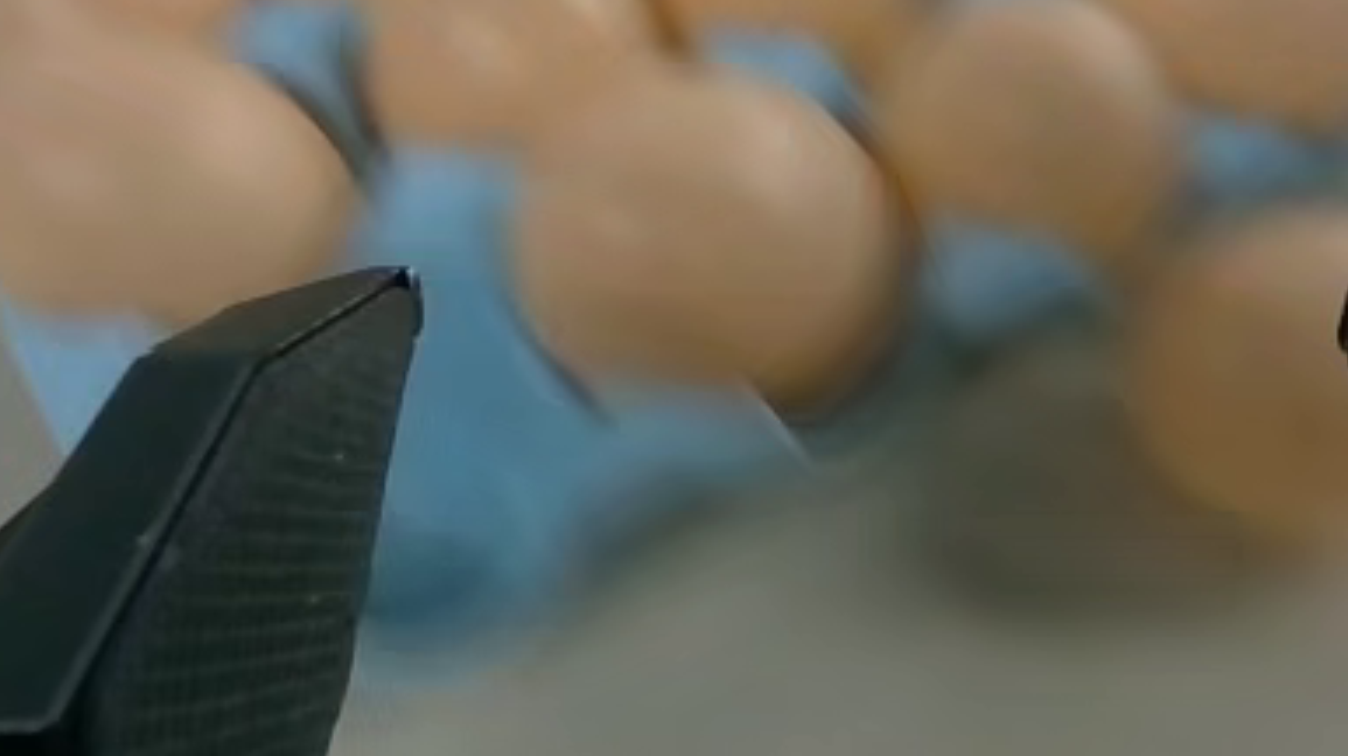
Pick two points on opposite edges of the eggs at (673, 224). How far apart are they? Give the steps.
Real size ≈ 4.7 cm
Edge pixels: (516, 210), (906, 246)
Size in pixels = sqrt((906 - 516)^2 + (246 - 210)^2) = 392 px
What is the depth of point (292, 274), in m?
0.163
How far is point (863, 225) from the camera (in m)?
0.161
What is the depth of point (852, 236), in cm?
15.8
